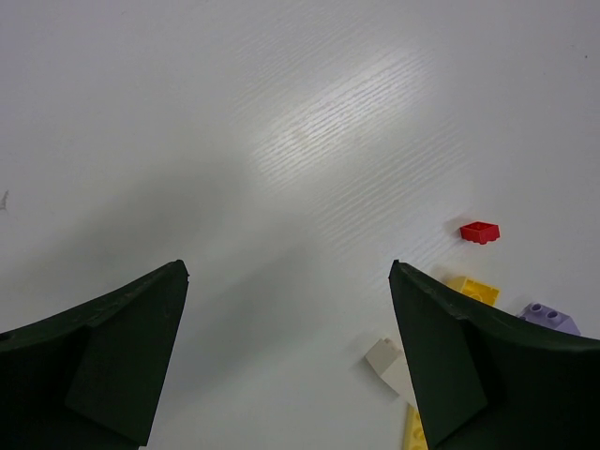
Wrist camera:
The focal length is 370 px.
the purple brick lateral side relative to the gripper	right
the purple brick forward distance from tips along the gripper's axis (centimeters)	5
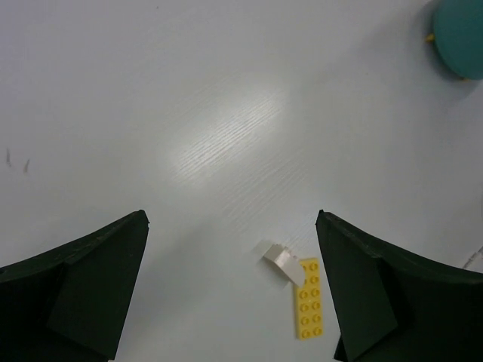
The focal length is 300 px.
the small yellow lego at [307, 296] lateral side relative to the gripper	right
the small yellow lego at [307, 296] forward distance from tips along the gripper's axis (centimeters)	4
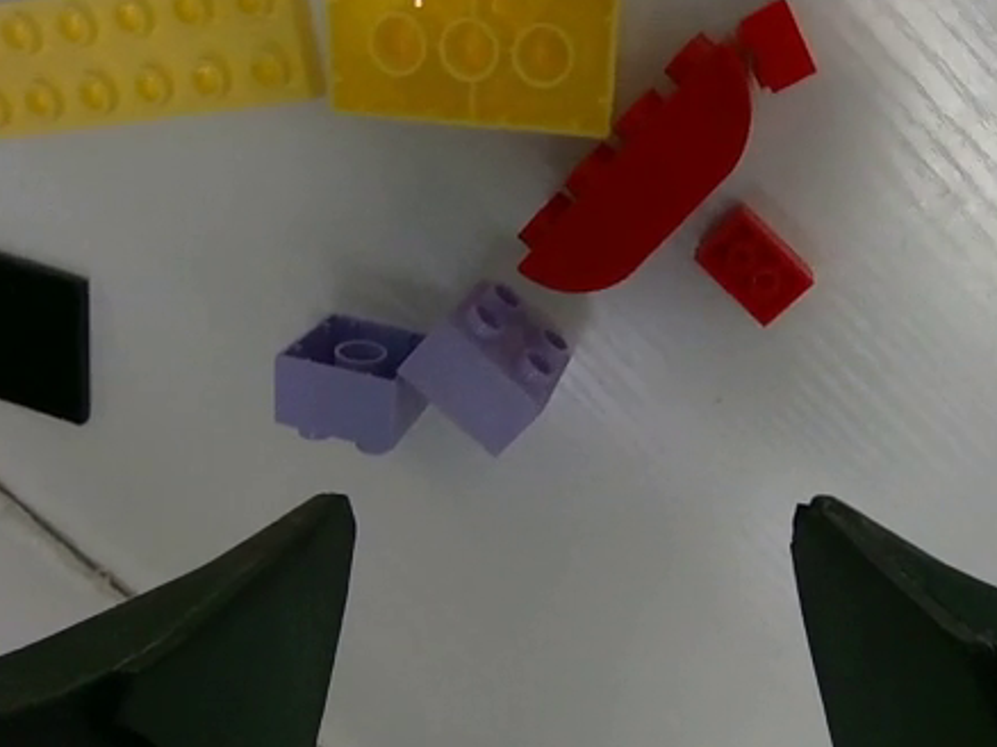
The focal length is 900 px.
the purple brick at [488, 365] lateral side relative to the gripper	left
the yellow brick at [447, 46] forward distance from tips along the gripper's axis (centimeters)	10
